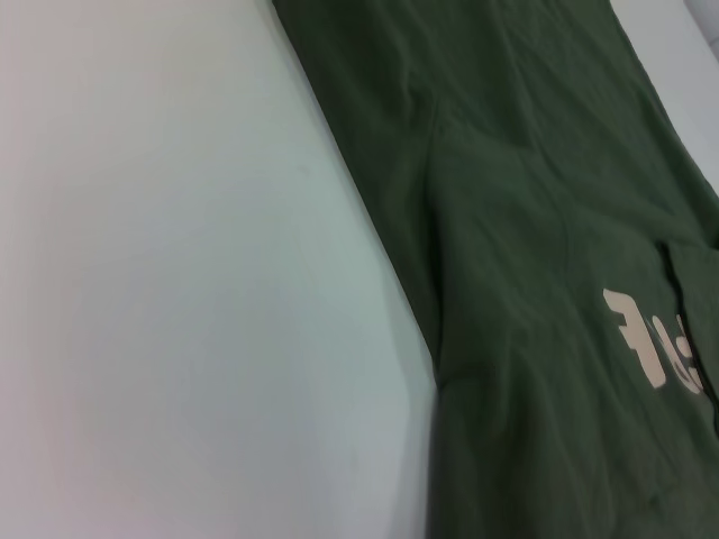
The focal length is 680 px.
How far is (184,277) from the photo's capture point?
0.653ft

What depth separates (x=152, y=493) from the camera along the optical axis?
166mm

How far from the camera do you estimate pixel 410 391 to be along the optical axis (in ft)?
0.792

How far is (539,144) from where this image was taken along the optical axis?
0.399 metres

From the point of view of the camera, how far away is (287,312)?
218mm

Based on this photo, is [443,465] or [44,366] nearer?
[44,366]

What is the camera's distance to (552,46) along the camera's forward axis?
50.9 cm

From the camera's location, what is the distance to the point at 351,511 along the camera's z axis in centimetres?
20.1

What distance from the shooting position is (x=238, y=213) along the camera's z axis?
22.5 centimetres

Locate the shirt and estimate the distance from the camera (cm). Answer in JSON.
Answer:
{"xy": [539, 225], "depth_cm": 33.9}

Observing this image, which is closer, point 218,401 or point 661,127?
point 218,401

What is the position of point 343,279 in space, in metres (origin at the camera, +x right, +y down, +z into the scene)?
(-0.003, 0.002, 0.243)

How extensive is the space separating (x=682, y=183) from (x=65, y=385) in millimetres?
507

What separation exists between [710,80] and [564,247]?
0.659 m

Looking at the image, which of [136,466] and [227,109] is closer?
[136,466]

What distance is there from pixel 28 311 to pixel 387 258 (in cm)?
13.5

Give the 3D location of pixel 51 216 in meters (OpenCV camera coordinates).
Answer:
(-0.080, -0.015, 0.183)

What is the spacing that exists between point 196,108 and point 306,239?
0.059m
